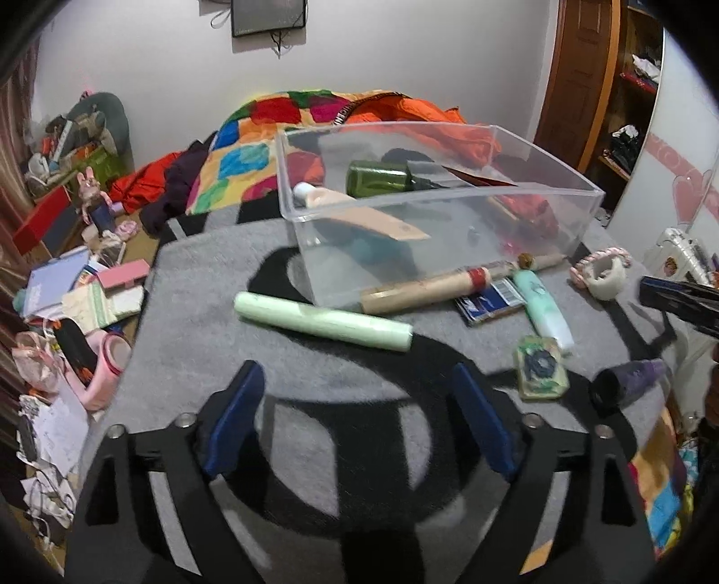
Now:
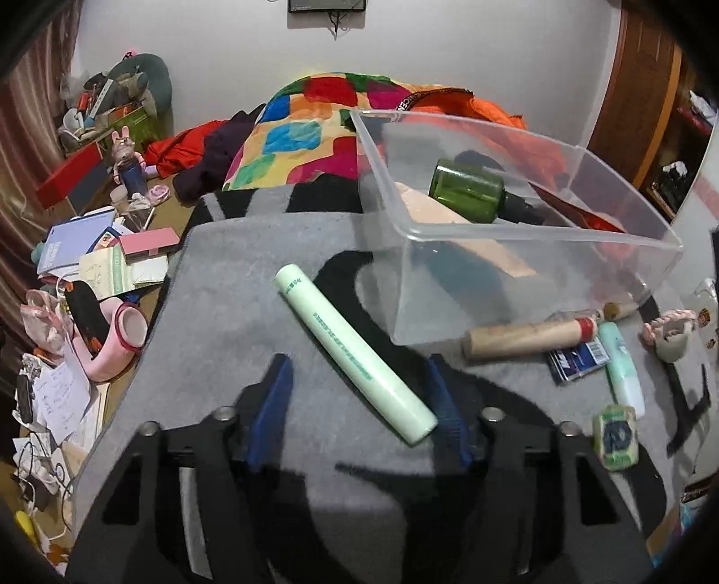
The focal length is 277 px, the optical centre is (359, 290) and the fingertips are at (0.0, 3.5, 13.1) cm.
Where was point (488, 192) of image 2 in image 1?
[397, 181]
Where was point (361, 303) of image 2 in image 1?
[291, 282]
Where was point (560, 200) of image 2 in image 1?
[473, 175]
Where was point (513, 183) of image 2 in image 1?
[434, 170]
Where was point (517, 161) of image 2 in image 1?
[450, 151]
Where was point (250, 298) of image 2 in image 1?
[209, 291]
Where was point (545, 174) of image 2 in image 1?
[478, 158]
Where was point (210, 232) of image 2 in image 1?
[175, 248]
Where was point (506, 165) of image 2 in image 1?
[436, 156]
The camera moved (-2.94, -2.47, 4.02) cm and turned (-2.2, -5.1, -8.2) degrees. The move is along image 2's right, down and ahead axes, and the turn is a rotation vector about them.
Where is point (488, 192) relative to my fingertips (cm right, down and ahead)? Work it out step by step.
In image 1: (397, 181)
Lens distortion: too large to triangulate
Depth by eye ~ 17.3 cm
Right of the camera ~ 9.1 cm
Down from the camera ~ -6.9 cm
From the fingertips = (right, down, depth) - fingertips = (9.1, -6.9, 17.3) - (0.0, 3.5, 13.1) = (9.1, -10.4, 4.2) cm
Between the fingers? no
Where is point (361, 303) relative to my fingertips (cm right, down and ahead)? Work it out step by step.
In image 1: (291, 282)
Lens distortion: small
With the camera's turn undone = (291, 282) rotated by (2.2, 5.1, 8.2) degrees = (319, 264)
Disparity in x = 319 - 361 = -42 px
Pixels from centre = 319 - 359 = -40 px
Depth = (focal length * move right - pixels from centre * move ahead) / disparity = (277 * (-2.94) - (-40) * 4.02) / (-42) = (-814.38 - (-160.8)) / (-42) = -653.58 / (-42) = 15.6 cm
Right of the camera = (x - centre x) * depth / focal length = (361 - 359) * 15.6 / 277 = 0.1 cm
Down from the camera = (y - centre y) * depth / focal length = (303 - 290) * 15.6 / 277 = 0.7 cm
From the fingertips = (right, down, depth) - fingertips = (0.1, 0.7, 15.6) - (0.0, 3.5, 13.1) = (0.1, -2.8, 2.5) cm
Between the fingers? no
